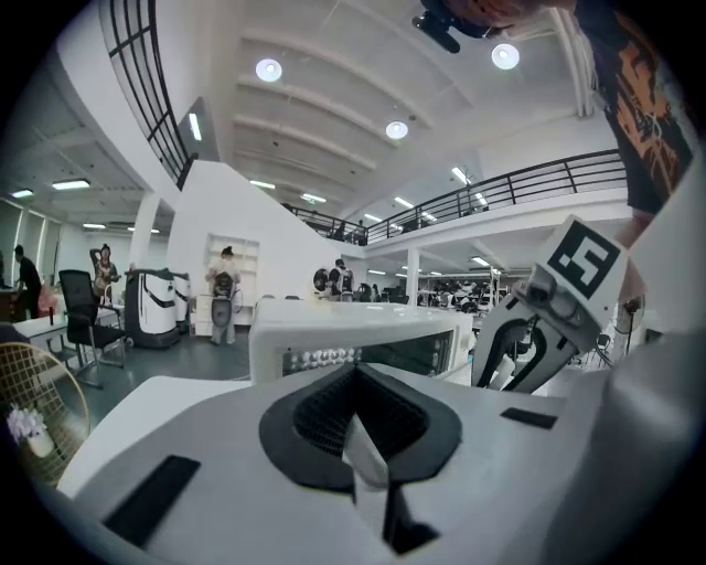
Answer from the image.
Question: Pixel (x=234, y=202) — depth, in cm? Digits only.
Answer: 287.5

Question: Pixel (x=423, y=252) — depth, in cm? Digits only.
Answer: 484.1

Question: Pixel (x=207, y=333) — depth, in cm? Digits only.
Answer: 217.7

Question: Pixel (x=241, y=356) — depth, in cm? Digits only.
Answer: 190.2

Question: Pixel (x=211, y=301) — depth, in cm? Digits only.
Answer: 227.6

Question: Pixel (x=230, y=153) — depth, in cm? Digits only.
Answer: 418.1

